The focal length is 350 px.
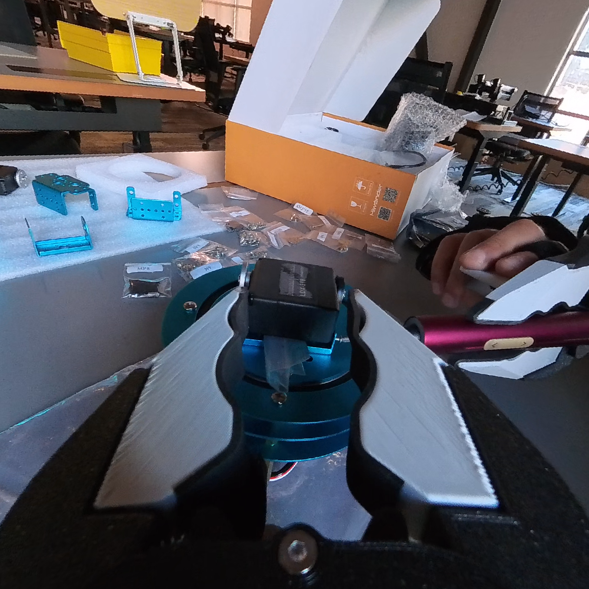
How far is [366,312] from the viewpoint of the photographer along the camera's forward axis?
0.12 m

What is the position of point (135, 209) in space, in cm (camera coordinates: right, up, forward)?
(-17.3, 8.9, 39.7)

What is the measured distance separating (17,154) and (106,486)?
1.66 m

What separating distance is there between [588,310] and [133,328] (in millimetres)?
299

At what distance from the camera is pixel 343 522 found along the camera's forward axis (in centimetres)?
16.8

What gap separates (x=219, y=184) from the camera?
558mm

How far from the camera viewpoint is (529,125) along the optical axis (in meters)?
3.37

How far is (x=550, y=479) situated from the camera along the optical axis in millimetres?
62

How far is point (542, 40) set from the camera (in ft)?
16.65

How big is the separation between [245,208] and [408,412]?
1.476 ft

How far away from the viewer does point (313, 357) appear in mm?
156

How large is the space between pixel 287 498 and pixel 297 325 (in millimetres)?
97

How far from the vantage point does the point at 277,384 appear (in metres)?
0.14

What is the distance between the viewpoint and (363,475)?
6.9cm

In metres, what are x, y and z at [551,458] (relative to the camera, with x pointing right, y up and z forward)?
(0.174, -0.112, 0.221)

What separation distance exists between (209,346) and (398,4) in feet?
2.52

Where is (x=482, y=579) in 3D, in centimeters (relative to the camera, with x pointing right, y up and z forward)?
(2.6, -4.0, 4.4)

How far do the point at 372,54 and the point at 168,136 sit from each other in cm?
352.5
